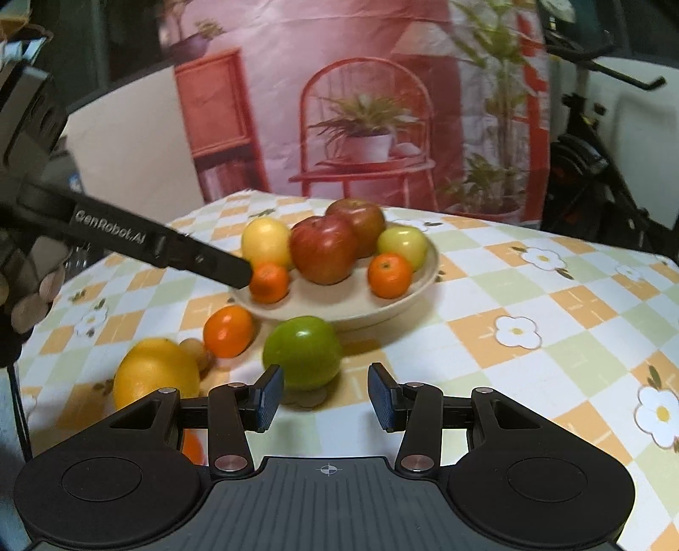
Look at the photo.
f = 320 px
- Starting your eye at the yellow fruit near <155, 373> in the image and moving it to the loose green apple, does your gaze move right or left?
- Right.
- If a strip of tape covers one side edge of the picture far enough to hide the loose green apple but not the yellow fruit near <155, 373>, which edge is it on: left or right?
- Right.
